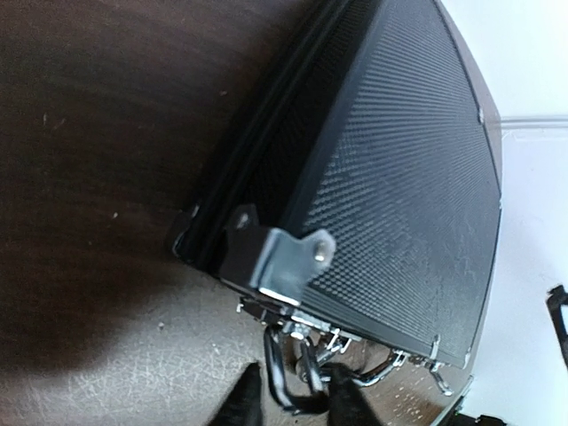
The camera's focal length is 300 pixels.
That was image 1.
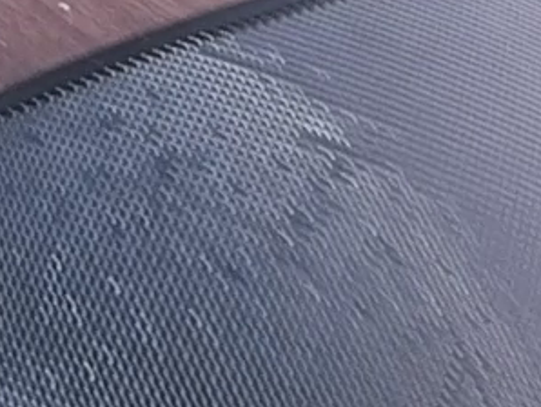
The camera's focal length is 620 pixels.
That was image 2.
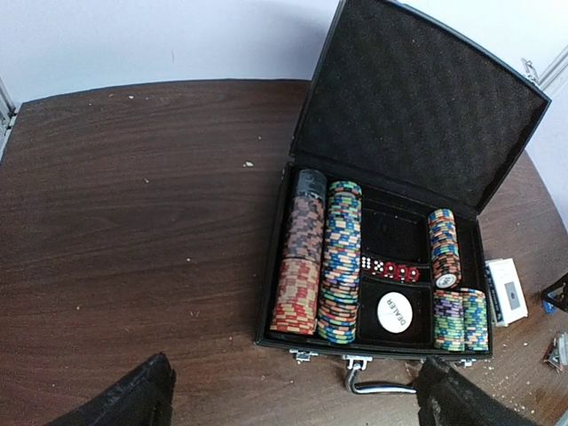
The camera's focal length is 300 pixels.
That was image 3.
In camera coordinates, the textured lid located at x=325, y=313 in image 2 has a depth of 12 cm.
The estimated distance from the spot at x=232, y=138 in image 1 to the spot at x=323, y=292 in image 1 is 6 cm.
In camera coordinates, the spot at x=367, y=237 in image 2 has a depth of 12 cm.
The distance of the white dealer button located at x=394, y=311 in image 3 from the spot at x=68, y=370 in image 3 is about 35 cm.
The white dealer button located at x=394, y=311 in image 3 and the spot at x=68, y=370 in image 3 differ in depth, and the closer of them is the spot at x=68, y=370 in image 3.
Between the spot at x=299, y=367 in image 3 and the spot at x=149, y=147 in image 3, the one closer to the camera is the spot at x=299, y=367 in image 3.
